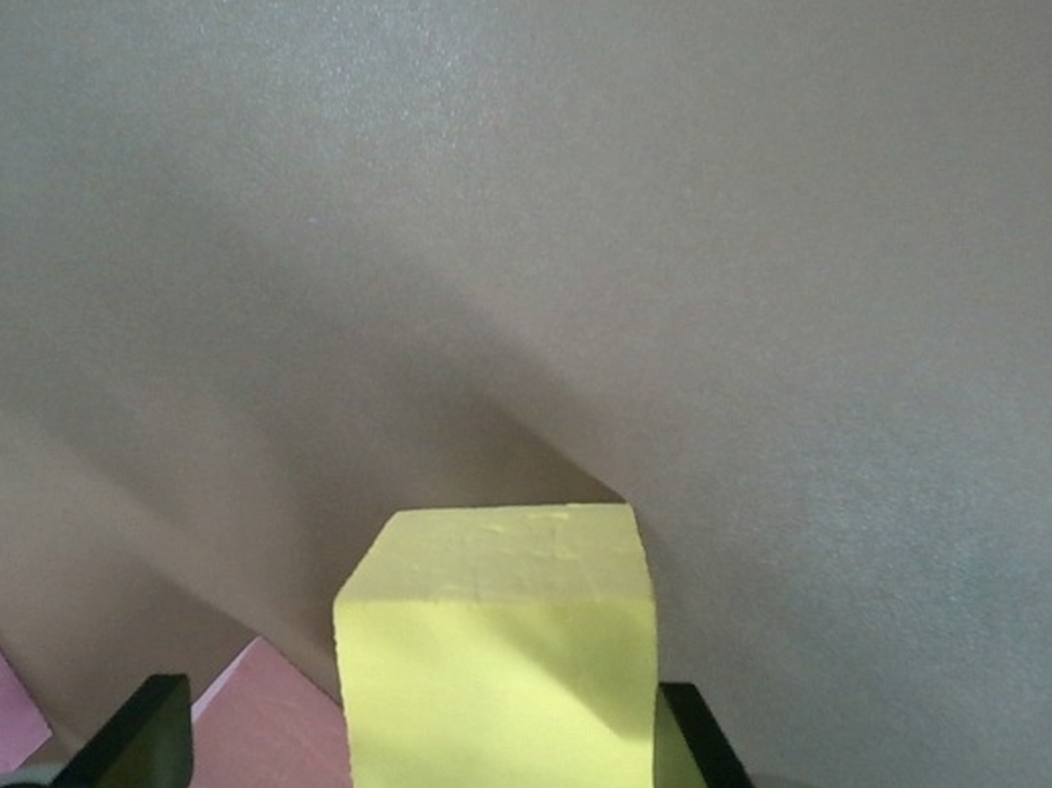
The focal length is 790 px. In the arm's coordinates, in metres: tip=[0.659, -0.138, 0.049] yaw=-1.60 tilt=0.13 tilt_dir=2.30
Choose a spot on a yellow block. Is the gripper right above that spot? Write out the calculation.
Yellow block: at (500, 685)
Spot straight below the gripper: (424, 722)
Error right in the image ≈ 0.017 m
Error up in the image ≈ 0.012 m
Image right, in the arm's axes = (cos(yaw), sin(yaw)) = (cos(-1.60), sin(-1.60)) = (-0.029, -1.000)
Image up, in the arm's axes = (-sin(yaw), cos(yaw)) = (1.000, -0.029)
Move = error right × image right + error up × image up = 0.017 × (-0.029, -1.000) + 0.012 × (1.000, -0.029) = (0.012, -0.017) m
Target = tip + move = (0.659, -0.138) + (0.012, -0.017) = (0.671, -0.155) m
Distance to move = √(0.012² + (-0.017)²) = 0.021 m
Lined up (within 0.02 m)? 0.021 ≥ 0.02, so no
